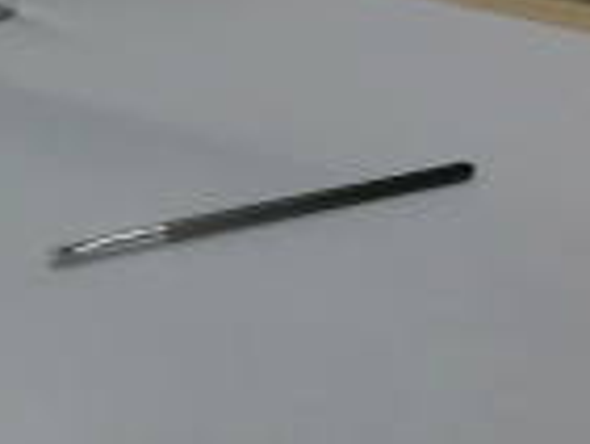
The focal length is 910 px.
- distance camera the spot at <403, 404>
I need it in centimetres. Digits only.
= 23.2
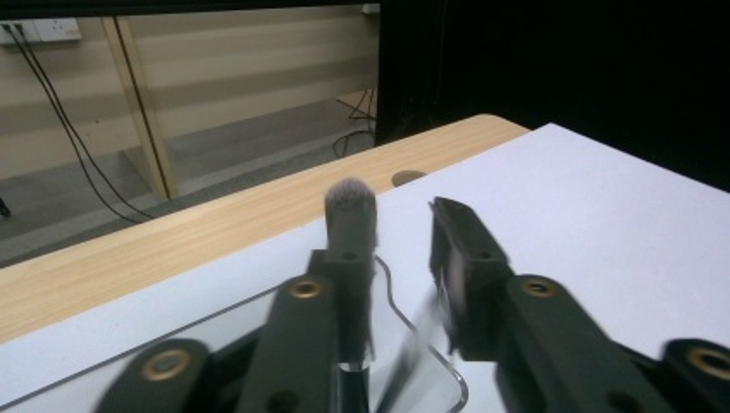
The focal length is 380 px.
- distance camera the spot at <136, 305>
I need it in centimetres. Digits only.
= 23.0
